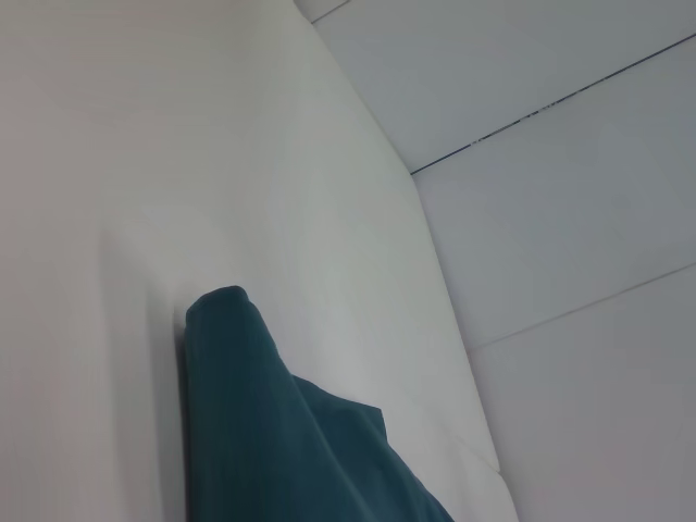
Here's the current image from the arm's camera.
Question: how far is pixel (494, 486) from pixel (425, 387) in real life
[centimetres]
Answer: 20.1

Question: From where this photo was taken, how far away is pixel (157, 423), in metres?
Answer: 0.290

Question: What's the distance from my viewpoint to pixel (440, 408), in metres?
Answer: 0.755

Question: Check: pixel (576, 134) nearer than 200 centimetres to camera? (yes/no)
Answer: Yes

